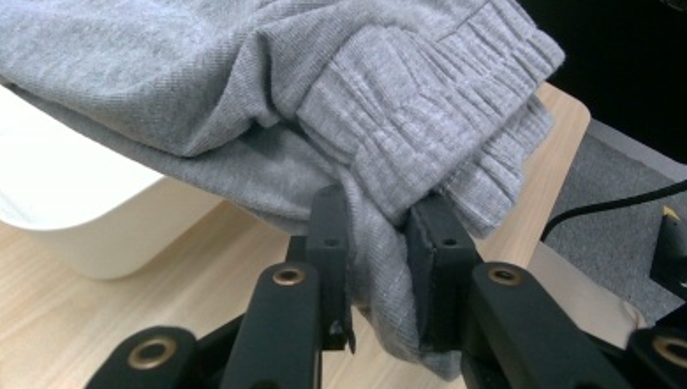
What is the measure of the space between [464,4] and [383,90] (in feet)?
0.165

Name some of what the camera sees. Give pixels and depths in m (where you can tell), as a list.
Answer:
- white tub (73, 219)
- grey shorts (388, 148): 0.094 m

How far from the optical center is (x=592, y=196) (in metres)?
1.310

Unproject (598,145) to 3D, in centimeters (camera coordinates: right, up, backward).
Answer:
(97.0, 18.8, -145.9)

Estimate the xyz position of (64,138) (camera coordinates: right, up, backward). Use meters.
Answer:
(-0.238, 0.048, -0.320)

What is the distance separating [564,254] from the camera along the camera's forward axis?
3.855 ft

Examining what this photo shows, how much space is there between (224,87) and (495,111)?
0.238 feet

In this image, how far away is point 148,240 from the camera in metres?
0.252

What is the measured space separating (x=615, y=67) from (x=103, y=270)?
1.372m

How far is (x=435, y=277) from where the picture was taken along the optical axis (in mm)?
78

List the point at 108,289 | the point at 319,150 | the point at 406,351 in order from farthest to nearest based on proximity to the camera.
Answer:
1. the point at 108,289
2. the point at 319,150
3. the point at 406,351

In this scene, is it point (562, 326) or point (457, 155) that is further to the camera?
point (457, 155)

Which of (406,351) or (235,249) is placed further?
(235,249)

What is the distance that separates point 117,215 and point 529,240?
0.331 meters

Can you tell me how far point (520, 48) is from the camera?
0.115 metres

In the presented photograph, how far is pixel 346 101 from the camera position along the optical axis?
0.319ft

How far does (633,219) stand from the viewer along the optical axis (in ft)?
4.270

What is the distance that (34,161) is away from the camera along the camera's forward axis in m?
0.304
